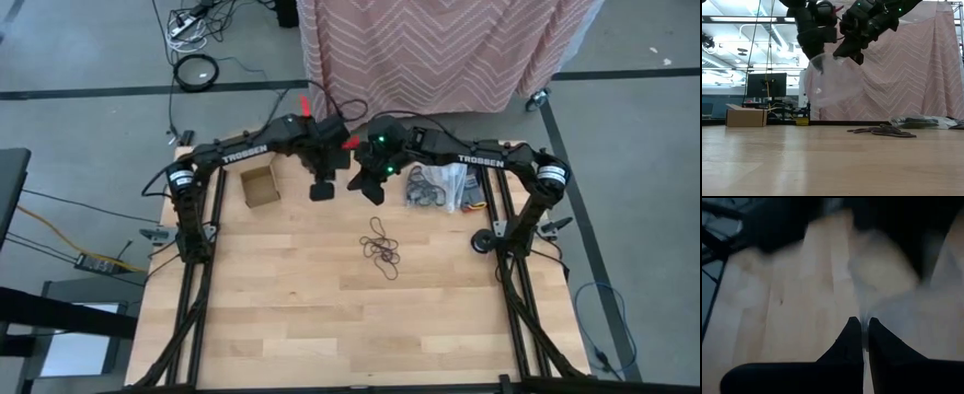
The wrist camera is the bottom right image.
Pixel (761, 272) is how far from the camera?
roughly 50.3 cm
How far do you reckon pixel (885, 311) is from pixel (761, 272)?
roughly 36.3 cm
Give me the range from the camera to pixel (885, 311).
roughly 30.9 cm
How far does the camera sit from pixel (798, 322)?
roughly 37.6 cm
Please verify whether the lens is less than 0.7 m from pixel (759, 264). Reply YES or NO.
YES
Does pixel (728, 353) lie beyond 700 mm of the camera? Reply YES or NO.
NO
